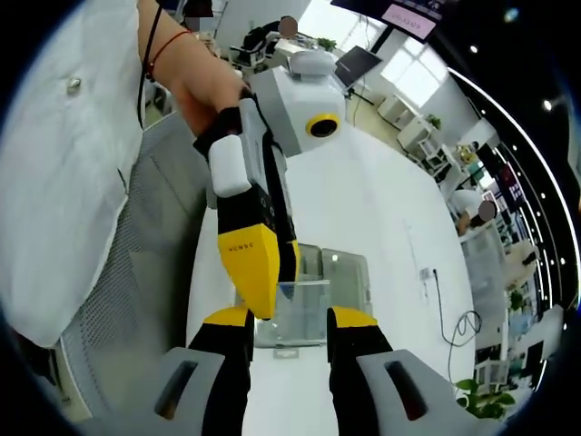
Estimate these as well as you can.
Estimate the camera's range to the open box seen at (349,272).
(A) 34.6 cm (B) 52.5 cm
(A)
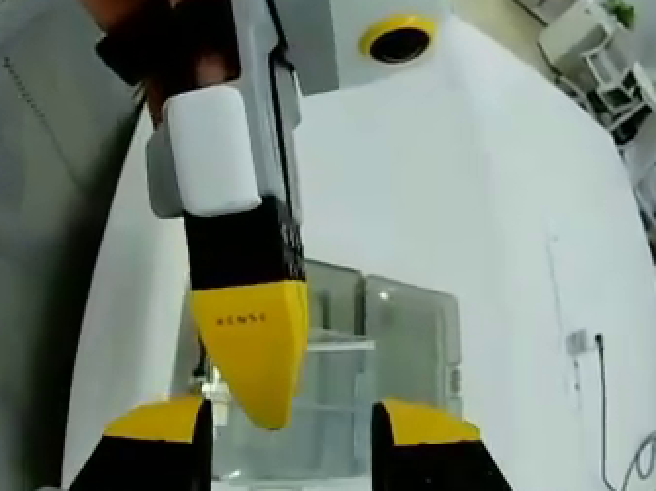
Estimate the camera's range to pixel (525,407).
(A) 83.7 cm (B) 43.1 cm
(B)
